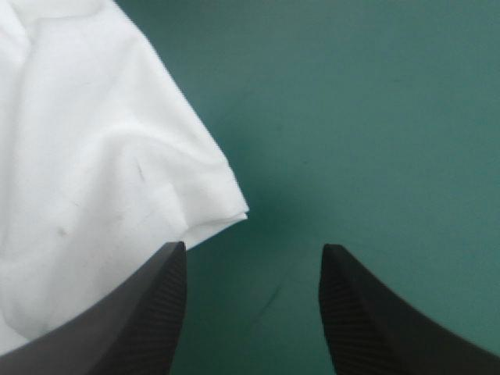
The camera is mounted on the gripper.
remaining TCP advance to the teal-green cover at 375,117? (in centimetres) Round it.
8 cm along the approach axis.
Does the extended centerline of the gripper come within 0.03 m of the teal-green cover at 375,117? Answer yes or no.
no
